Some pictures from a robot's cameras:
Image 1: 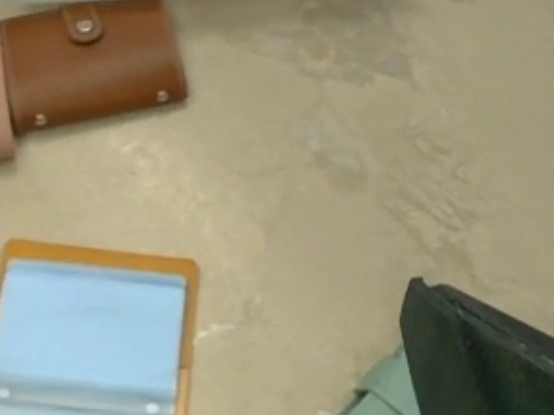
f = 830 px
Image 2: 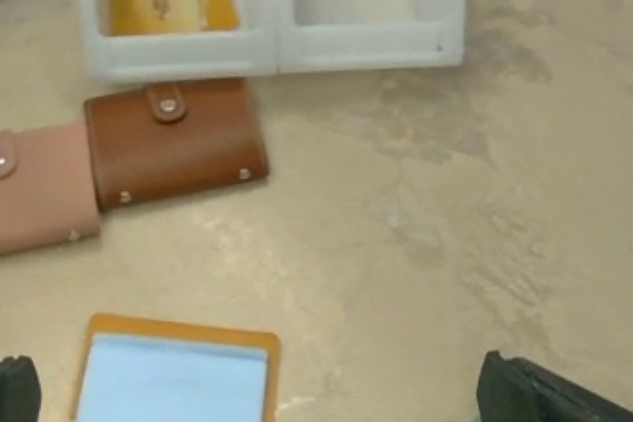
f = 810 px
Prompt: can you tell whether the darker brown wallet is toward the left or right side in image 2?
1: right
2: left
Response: 2: left

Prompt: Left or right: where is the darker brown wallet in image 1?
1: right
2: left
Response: 2: left

